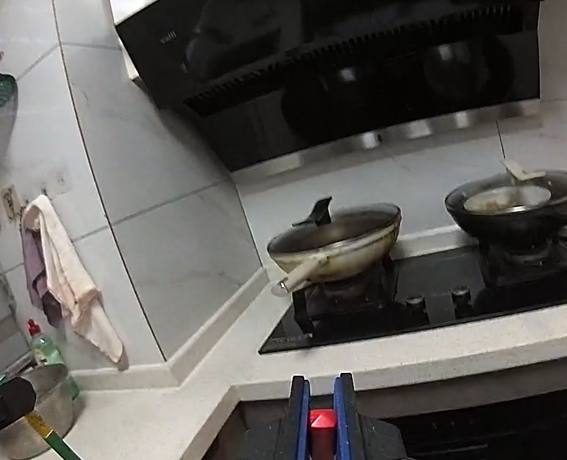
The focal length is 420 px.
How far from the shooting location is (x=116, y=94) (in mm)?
862

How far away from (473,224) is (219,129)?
2.253 feet

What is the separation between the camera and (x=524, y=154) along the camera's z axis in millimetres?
1016

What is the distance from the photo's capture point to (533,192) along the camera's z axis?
2.451 feet

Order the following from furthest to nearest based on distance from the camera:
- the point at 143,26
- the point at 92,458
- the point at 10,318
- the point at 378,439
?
1. the point at 10,318
2. the point at 143,26
3. the point at 92,458
4. the point at 378,439

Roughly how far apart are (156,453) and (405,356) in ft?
1.470

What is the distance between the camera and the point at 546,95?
95.4cm

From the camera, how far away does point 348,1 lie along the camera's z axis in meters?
0.745

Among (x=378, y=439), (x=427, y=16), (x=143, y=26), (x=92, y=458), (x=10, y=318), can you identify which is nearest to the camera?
(x=378, y=439)

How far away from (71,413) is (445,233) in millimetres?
1061

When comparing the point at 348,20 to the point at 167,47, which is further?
the point at 167,47

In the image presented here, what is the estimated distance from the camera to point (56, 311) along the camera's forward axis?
0.845 m

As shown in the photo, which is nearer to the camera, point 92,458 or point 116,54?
point 92,458

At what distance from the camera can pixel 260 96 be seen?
1033mm

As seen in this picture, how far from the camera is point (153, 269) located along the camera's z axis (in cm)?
86.1

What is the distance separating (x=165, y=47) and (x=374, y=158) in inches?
24.91

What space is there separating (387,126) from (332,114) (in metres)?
0.146

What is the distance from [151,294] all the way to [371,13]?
28.38 inches

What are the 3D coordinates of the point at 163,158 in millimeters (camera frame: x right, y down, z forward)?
(-290, -178, 987)

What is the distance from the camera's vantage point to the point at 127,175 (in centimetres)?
85.3

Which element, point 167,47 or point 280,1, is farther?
point 167,47

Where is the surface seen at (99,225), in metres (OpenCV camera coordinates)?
(-0.363, -0.017, 0.779)

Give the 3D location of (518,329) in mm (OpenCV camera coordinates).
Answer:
(393, 159, 614)
